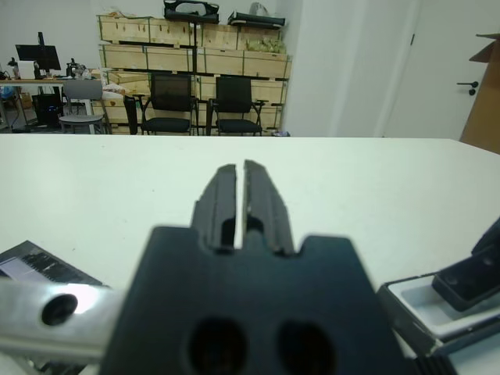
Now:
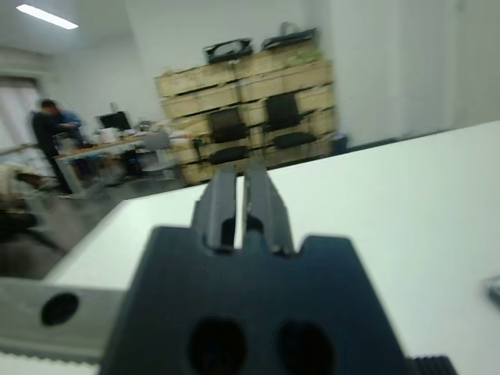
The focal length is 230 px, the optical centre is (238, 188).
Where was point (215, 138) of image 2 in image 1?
[155, 103]
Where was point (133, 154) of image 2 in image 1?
[55, 99]
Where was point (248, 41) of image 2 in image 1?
[215, 8]
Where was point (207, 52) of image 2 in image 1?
[165, 5]
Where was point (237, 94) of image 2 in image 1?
[192, 62]
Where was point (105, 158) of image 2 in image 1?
[18, 96]
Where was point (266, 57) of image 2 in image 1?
[231, 33]
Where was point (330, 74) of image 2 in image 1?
[288, 70]
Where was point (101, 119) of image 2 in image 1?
[23, 48]
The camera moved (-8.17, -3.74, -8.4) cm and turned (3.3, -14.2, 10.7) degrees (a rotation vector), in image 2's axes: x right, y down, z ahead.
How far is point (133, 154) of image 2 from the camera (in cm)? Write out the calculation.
Same point in image 1: (55, 99)
Lens distortion: small
With the camera's turn undone = (55, 99) rotated by (-3.3, 14.2, -10.7) degrees = (126, 150)
Parallax in x = 126 - 133 = -7 px, too small to triangulate
Estimated depth ≈ 347.0 cm
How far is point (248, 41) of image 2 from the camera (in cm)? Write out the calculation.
Same point in image 1: (215, 8)
Lens distortion: small
With the camera's turn undone = (215, 8) rotated by (-3.3, 14.2, -10.7) degrees = (241, 32)
Parallax in y = 32 - 41 = -9 px, too small to triangulate
Estimated depth ≈ 236.8 cm
